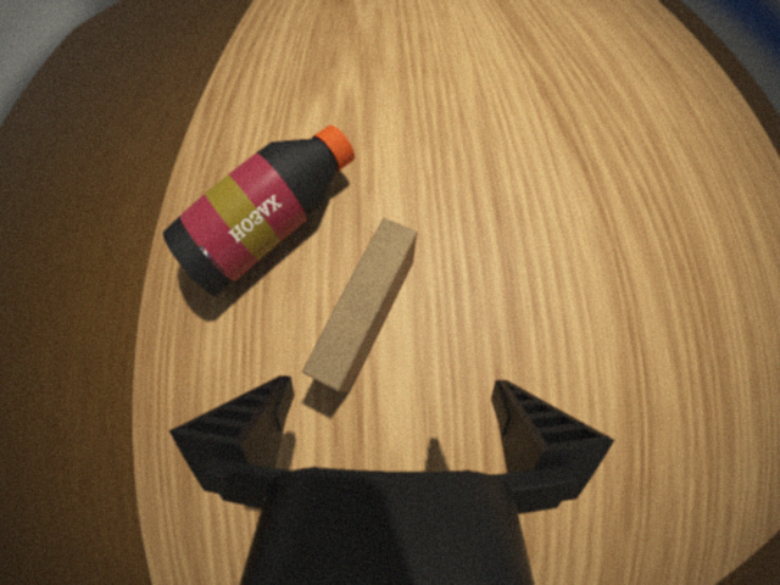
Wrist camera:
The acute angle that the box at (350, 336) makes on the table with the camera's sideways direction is 65 degrees.
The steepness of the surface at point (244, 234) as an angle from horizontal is 56 degrees.
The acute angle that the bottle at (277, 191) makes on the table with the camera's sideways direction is 43 degrees.
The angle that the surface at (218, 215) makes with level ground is 18 degrees.
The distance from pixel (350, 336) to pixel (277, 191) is 4in.
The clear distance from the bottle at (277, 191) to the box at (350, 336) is 2in.
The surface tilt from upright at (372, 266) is 90 degrees.
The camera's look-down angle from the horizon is 73 degrees.
